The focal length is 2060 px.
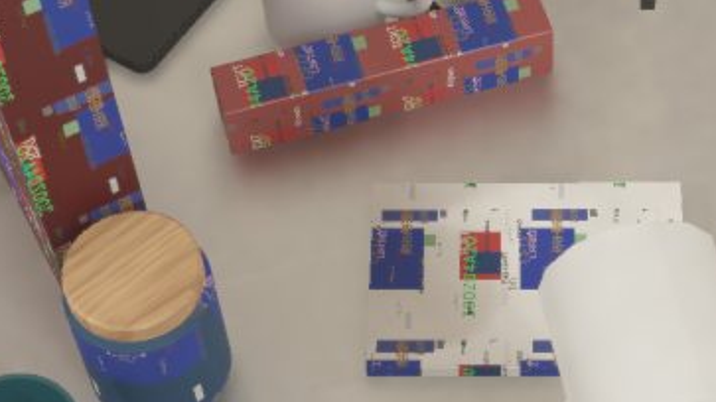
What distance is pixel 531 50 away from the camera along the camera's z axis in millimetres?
1208

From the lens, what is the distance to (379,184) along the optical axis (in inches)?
46.64

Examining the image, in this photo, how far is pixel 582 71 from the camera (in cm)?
123.2

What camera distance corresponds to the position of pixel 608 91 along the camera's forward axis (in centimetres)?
122.2

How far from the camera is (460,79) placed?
121.3 centimetres

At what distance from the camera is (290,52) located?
120.2 cm
